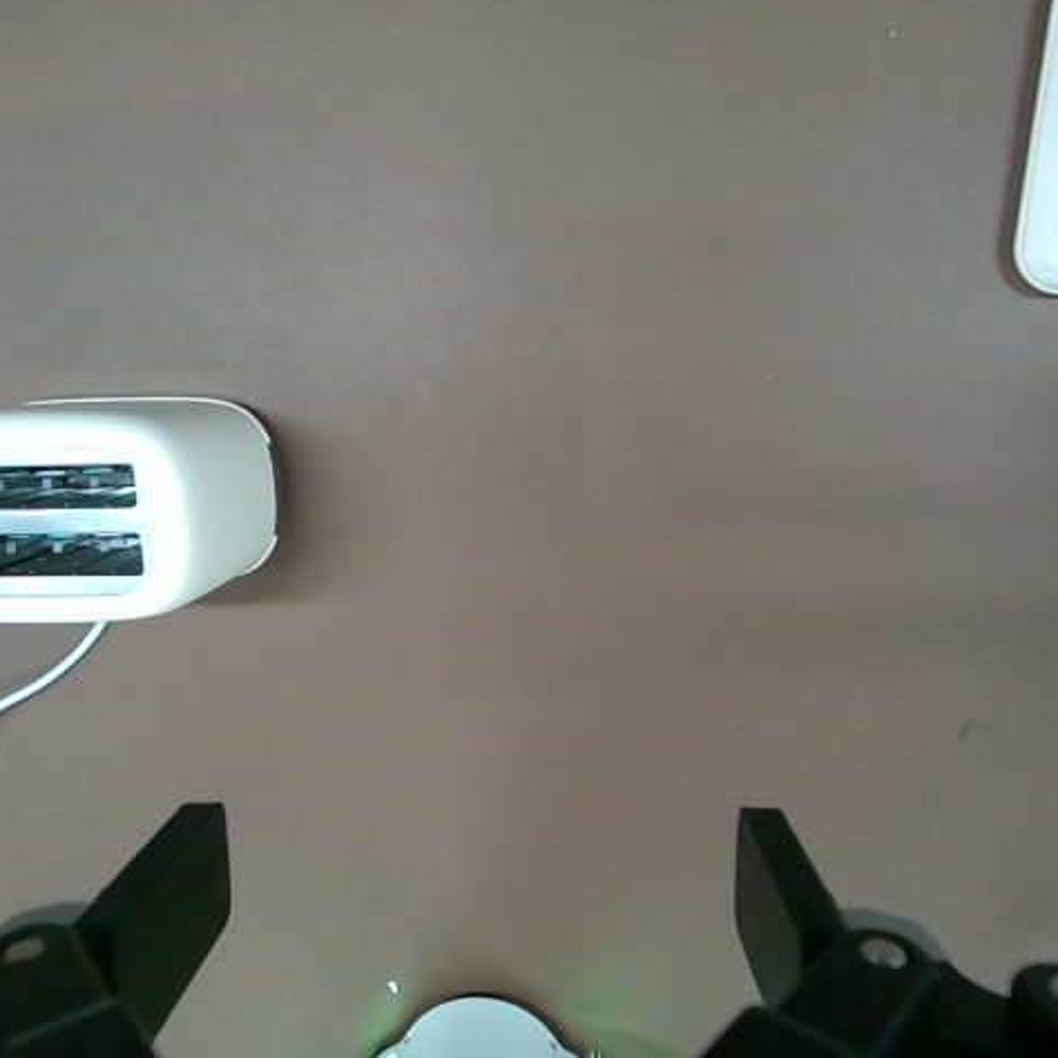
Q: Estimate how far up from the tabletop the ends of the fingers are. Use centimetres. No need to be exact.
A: ~50 centimeters.
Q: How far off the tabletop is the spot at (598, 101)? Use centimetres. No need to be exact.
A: ~0 centimeters.
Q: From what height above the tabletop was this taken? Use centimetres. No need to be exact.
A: ~65 centimeters.
